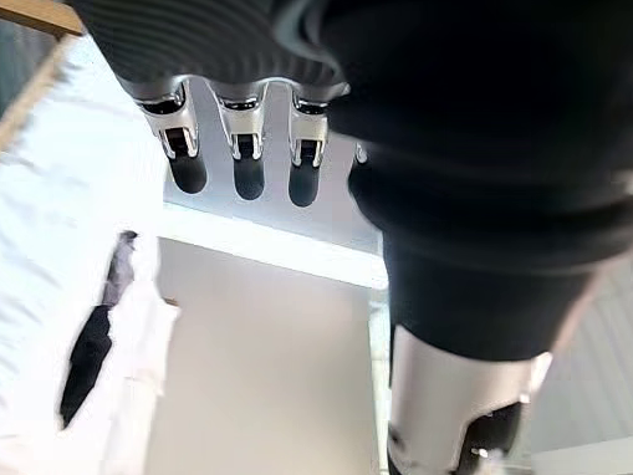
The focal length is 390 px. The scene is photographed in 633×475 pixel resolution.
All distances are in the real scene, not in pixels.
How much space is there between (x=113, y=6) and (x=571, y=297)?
3.66 inches

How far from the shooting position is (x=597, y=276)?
0.203ft

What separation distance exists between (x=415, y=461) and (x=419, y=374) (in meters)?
0.02

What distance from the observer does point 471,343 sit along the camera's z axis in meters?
0.07

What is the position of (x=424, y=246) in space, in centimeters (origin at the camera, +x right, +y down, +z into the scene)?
(1.7, 0.2, 6.3)

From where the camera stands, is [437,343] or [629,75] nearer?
[629,75]

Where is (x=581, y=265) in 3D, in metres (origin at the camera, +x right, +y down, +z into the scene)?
(0.038, 0.004, 0.057)

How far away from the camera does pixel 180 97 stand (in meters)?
0.13

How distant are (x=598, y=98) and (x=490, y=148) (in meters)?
0.01

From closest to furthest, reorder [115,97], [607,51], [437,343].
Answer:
1. [607,51]
2. [437,343]
3. [115,97]

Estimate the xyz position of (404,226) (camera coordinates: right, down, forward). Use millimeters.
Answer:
(14, -2, 63)

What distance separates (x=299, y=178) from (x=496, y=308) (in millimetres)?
133

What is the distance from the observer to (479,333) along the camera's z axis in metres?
0.07

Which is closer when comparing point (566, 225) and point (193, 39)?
point (566, 225)

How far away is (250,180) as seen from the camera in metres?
0.19

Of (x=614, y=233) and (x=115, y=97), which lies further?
(x=115, y=97)

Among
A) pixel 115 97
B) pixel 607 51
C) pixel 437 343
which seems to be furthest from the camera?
pixel 115 97

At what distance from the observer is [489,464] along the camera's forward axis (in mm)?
78

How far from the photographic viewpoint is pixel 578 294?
0.205 ft

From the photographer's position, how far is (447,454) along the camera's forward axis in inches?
3.06

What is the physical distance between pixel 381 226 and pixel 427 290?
1.3 centimetres

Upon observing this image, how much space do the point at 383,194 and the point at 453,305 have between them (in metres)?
0.02

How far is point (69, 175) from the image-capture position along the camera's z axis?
72.5cm
